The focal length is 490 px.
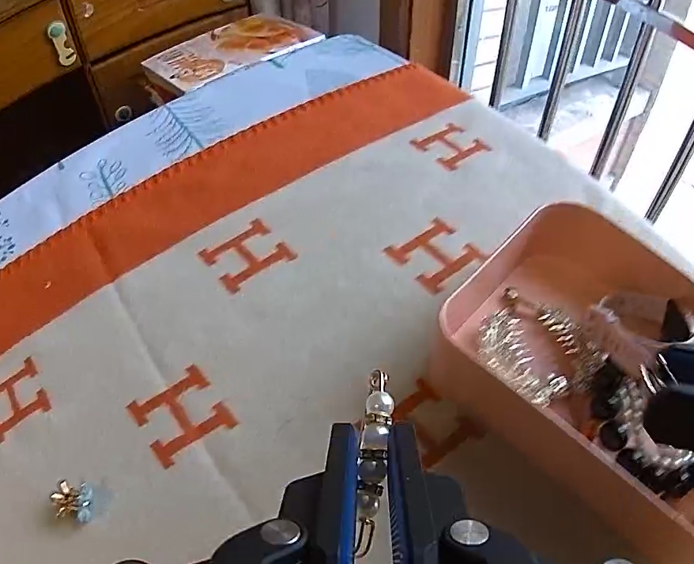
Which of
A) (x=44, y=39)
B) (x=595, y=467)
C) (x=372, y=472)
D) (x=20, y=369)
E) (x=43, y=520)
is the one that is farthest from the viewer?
(x=44, y=39)

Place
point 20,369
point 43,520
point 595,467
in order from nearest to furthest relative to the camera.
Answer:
1. point 595,467
2. point 43,520
3. point 20,369

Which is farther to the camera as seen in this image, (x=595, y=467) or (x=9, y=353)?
(x=9, y=353)

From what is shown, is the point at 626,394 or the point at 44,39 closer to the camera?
the point at 626,394

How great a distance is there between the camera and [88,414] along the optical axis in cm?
23.5

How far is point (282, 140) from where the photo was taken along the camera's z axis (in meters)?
0.36

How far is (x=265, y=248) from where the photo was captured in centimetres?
29.8

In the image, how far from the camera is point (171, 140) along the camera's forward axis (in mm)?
377

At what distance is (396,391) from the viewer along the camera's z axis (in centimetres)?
24.1

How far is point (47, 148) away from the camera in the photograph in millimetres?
799

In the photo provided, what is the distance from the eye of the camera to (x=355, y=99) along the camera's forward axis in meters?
0.40

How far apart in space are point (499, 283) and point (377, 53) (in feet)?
0.98

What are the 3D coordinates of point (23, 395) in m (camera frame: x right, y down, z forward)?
(-0.196, 0.065, 0.240)

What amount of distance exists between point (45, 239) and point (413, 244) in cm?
26.9

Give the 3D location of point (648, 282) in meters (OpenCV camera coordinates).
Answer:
(0.173, -0.003, 0.242)

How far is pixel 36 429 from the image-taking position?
228mm

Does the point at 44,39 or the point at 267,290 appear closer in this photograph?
the point at 267,290

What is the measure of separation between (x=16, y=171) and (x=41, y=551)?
0.85 m

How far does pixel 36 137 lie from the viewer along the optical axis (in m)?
0.77

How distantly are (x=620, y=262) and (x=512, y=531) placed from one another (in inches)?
6.39

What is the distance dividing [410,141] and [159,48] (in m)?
0.69

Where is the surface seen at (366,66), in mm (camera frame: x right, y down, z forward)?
(17, -208, 435)

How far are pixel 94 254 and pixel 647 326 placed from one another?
1.178ft
